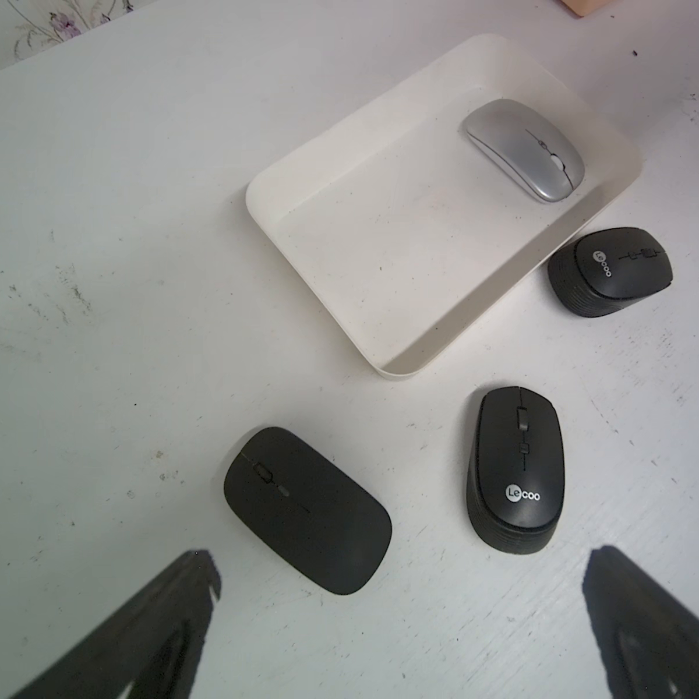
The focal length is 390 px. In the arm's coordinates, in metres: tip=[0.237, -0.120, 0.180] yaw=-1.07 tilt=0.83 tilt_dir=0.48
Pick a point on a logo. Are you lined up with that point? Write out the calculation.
Logo: at (516, 493)
Going straight down, the gripper lands at: (398, 527)
Offset right in the picture ~ 0.072 m
Offset up in the picture ~ 0.019 m
Picture right, in the arm's axes = (cos(yaw), sin(yaw)) = (cos(-1.07), sin(-1.07)) = (0.480, -0.877)
Picture up, in the arm's axes = (-sin(yaw), cos(yaw)) = (0.877, 0.480)
Move = offset right * picture right + offset up * picture up = 0.072 * (0.480, -0.877) + 0.019 * (0.877, 0.480) = (0.051, -0.054) m
Goal = tip + move = (0.237, -0.120) + (0.051, -0.054) = (0.288, -0.174) m
Length of the move = sqrt(0.051**2 + (-0.054)**2) = 0.074 m
Lined up (within 0.02 m)? 0.074 >= 0.02, so no
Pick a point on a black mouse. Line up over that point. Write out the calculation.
Black mouse: at (314, 515)
Going straight down, the gripper lands at: (398, 527)
Offset right in the picture ~ -0.051 m
Offset up in the picture ~ 0.007 m
Picture right, in the arm's axes = (cos(yaw), sin(yaw)) = (cos(-1.07), sin(-1.07)) = (0.480, -0.877)
Picture up, in the arm's axes = (-sin(yaw), cos(yaw)) = (0.877, 0.480)
Move = offset right * picture right + offset up * picture up = -0.051 * (0.480, -0.877) + 0.007 * (0.877, 0.480) = (-0.018, 0.048) m
Goal = tip + move = (0.237, -0.120) + (-0.018, 0.048) = (0.219, -0.072) m
Length of the move = sqrt((-0.018)**2 + 0.048**2) = 0.051 m
Lined up before moving (within 0.02 m)? 0.051 >= 0.02, so no
